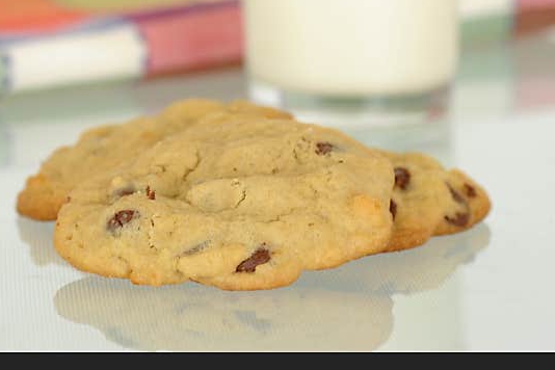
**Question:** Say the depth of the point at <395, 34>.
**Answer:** 75.5 cm

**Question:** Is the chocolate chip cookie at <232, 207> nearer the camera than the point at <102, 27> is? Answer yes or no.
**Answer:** Yes

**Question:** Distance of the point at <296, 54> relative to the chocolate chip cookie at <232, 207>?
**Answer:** 15.2 cm

